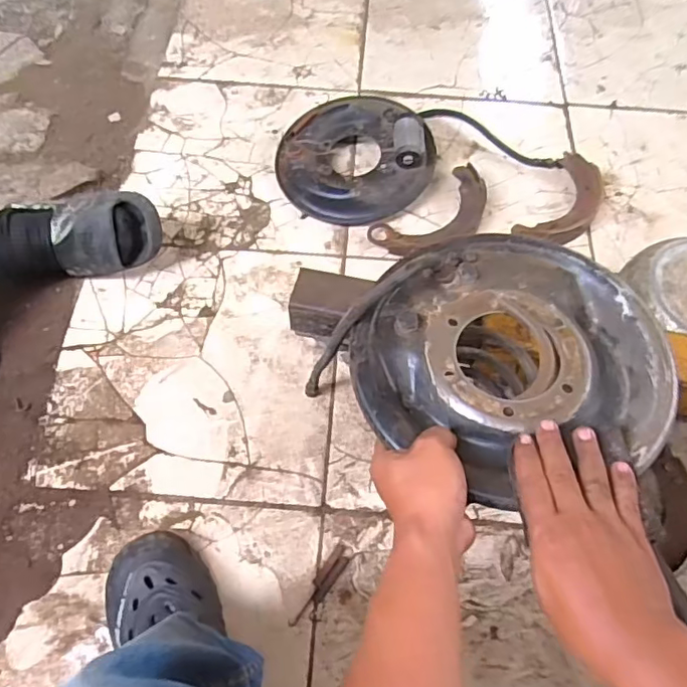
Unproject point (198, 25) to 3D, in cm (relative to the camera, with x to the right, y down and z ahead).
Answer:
(-30.0, -65.7, 118.2)

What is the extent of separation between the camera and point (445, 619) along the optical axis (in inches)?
13.85

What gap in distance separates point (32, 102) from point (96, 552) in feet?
2.736

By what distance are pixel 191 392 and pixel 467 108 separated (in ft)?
2.455

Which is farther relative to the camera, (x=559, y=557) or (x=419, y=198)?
(x=419, y=198)

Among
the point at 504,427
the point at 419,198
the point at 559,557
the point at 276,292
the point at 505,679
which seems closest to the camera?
the point at 559,557

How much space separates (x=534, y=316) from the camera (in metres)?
0.528

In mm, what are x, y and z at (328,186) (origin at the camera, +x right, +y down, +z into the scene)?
(-25, -261, 956)

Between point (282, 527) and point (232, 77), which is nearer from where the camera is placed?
point (282, 527)

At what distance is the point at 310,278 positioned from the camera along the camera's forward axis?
708mm

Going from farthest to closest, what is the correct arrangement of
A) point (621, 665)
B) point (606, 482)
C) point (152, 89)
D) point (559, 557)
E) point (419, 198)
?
point (152, 89) → point (419, 198) → point (606, 482) → point (559, 557) → point (621, 665)

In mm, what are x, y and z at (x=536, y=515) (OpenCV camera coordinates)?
(135, 120, 404)

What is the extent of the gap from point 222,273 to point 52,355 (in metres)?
0.277

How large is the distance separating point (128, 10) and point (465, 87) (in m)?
0.731

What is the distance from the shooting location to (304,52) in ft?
3.793

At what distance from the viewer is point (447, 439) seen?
441 millimetres

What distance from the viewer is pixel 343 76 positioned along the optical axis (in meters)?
1.126

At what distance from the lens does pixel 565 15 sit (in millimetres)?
1225

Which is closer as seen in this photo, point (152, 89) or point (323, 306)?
point (323, 306)

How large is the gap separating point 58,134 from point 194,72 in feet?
0.934

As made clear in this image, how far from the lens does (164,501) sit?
74.1 cm

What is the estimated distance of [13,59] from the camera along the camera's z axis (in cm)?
112.6

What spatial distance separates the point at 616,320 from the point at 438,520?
27.1 cm
